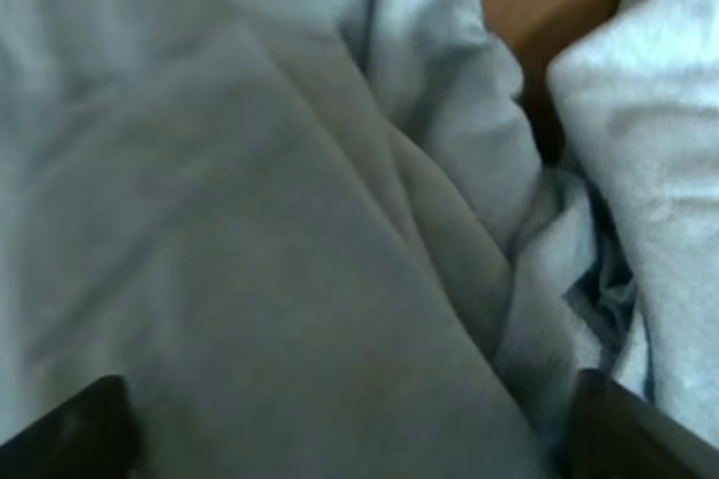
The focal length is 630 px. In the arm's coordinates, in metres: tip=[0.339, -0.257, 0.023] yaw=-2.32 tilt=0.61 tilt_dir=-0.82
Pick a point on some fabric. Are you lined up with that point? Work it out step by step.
Fabric: at (271, 230)
Going straight down, the gripper lands at: (344, 426)
Error right in the image ≈ -0.012 m
Error up in the image ≈ 0.029 m
Image right, in the arm's axes = (cos(yaw), sin(yaw)) = (cos(-2.32), sin(-2.32)) = (-0.681, -0.732)
Image up, in the arm's axes = (-sin(yaw), cos(yaw)) = (0.732, -0.681)
Move = error right × image right + error up × image up = -0.012 × (-0.681, -0.732) + 0.029 × (0.732, -0.681) = (0.029, -0.011) m
New position = tip + move = (0.339, -0.257) + (0.029, -0.011) = (0.368, -0.268) m
Distance to move = √(0.029² + (-0.011)²) = 0.031 m
Lined up (within 0.02 m)? 0.031 ≥ 0.02, so no
